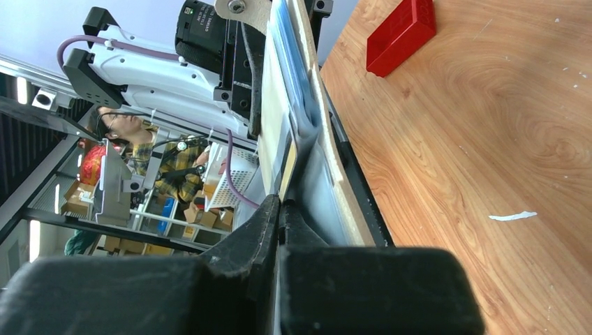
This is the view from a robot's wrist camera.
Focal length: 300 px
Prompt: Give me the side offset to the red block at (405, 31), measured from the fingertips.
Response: right by 14.5 centimetres

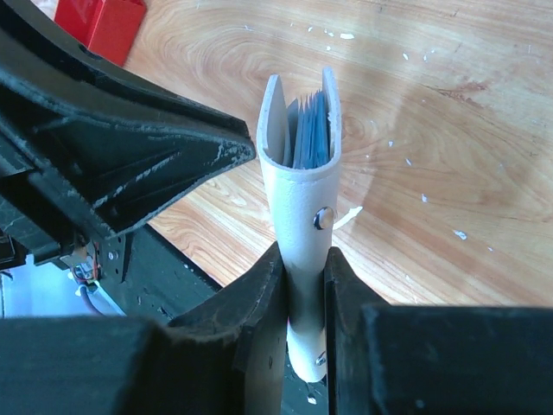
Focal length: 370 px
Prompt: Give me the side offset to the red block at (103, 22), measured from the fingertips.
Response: left by 17.0 centimetres

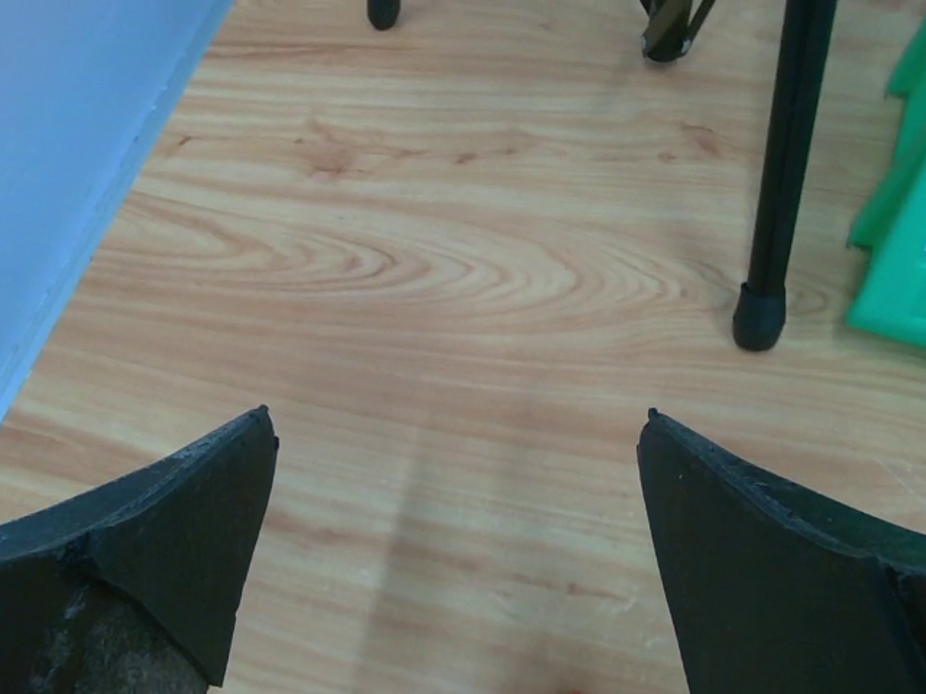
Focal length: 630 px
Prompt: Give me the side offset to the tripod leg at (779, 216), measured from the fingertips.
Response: right by 10.6 centimetres

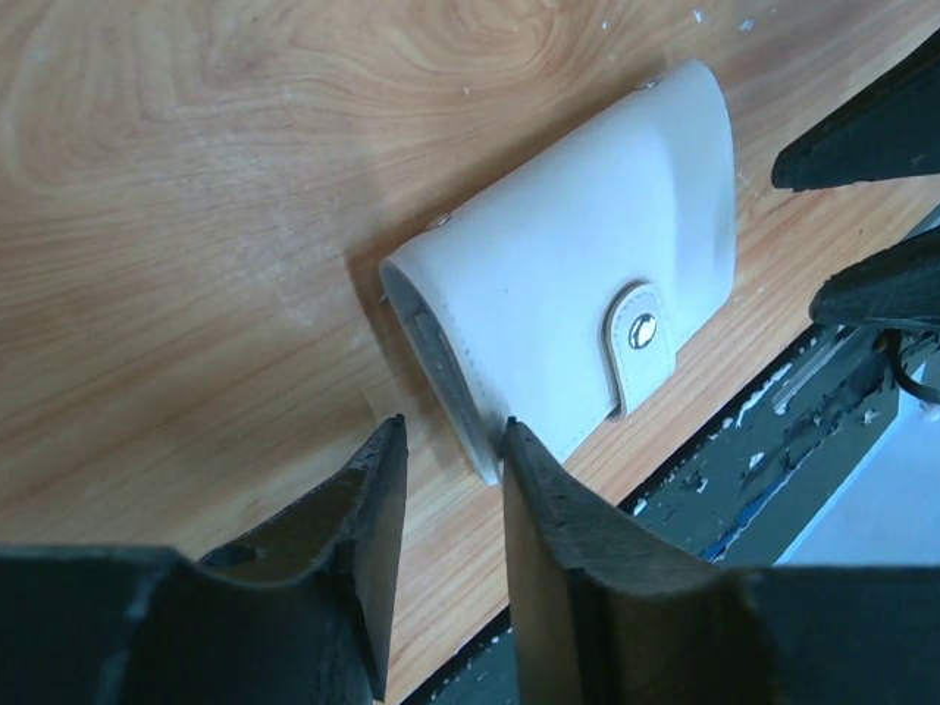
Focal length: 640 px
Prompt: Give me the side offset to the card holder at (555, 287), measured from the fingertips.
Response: right by 2.3 centimetres

